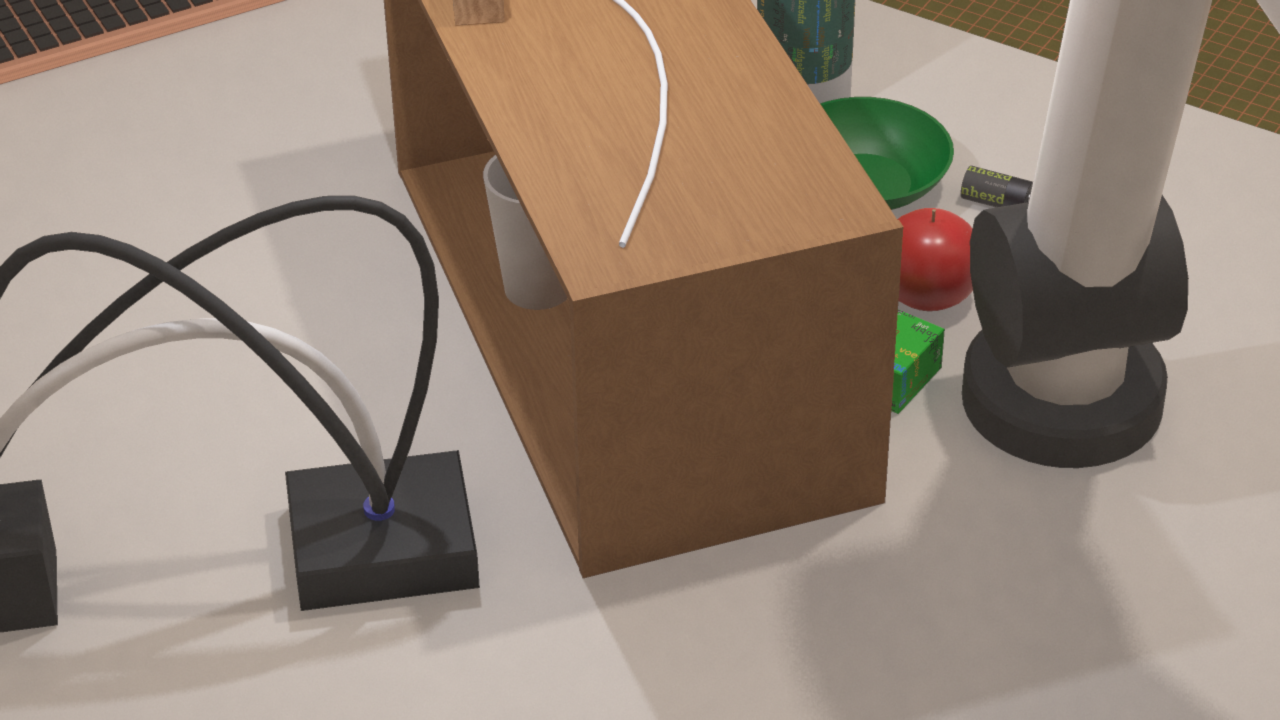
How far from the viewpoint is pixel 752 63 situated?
1835 millimetres

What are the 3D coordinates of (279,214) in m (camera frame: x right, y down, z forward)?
(-0.219, -0.089, 1.688)

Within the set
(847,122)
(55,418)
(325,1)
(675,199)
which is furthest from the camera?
(325,1)

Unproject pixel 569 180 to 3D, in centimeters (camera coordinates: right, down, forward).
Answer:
(-4.4, -11.3, 174.1)

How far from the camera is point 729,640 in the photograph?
176.2cm

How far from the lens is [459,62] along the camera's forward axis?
1.840 meters

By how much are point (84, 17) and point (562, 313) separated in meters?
0.545

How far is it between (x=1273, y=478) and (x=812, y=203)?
15.54 inches

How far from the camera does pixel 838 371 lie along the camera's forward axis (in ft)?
5.781

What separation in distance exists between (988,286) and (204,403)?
550 millimetres

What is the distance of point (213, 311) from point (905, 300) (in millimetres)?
537

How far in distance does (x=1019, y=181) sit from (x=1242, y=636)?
17.87 inches

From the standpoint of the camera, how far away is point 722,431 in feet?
5.780

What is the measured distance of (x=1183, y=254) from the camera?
71.30 inches

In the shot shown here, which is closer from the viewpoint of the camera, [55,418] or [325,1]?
[55,418]

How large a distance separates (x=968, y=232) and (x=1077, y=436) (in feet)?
0.637

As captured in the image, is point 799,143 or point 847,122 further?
point 847,122

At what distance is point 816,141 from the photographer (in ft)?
5.804

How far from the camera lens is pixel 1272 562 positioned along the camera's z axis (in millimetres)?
1810

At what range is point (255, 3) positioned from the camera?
230.3 cm

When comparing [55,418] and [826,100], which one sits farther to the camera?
[826,100]

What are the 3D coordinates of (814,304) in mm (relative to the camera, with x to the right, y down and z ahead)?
(108, -34, 1718)

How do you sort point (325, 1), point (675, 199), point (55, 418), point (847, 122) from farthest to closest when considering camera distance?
point (325, 1) > point (847, 122) > point (55, 418) > point (675, 199)
